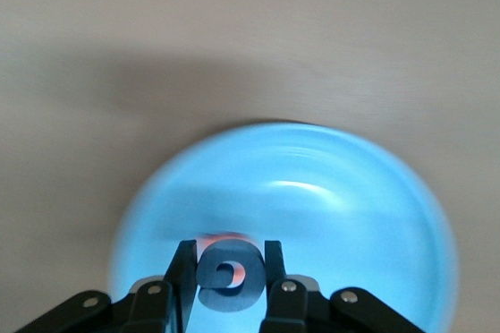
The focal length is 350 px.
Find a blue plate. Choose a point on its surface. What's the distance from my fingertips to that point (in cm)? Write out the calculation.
Where the fingertips would meet: pixel (229, 259), depth ≈ 16.4 cm
Blue plate: pixel (356, 221), depth ≈ 21.3 cm
Ahead = object depth − fingertip depth = 21.3 − 16.4 = 4.9 cm
Right of the fingertips ≈ 7.5 cm
Down from the fingertips ≈ -0.5 cm
Straight-line distance = √(ahead² + right² + down²) = √(4.9² + 7.5² + (-0.5)²) = 9.0 cm
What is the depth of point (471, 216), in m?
0.23
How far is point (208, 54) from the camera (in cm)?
20.8
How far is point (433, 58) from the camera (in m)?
0.21
